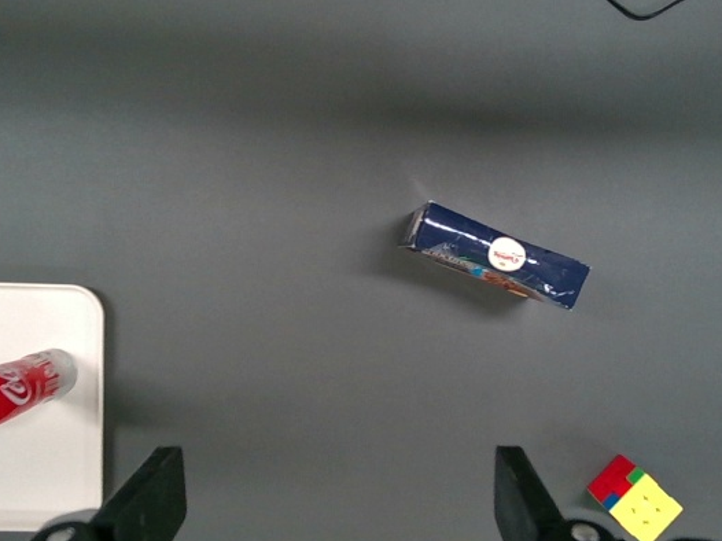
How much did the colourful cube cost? I can't tell what the cube cost from a photo.
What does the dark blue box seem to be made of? Glossy cardboard
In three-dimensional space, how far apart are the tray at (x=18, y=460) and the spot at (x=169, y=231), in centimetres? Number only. 30.0
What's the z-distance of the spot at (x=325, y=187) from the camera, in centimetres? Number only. 57.4
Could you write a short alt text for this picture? A robot gripper's view of a grey surface with a dark blue box, a colourful cube, and a red-labelled item on a pale tray.
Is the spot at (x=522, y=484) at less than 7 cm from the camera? no
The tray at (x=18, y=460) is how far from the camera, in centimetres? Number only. 57.4
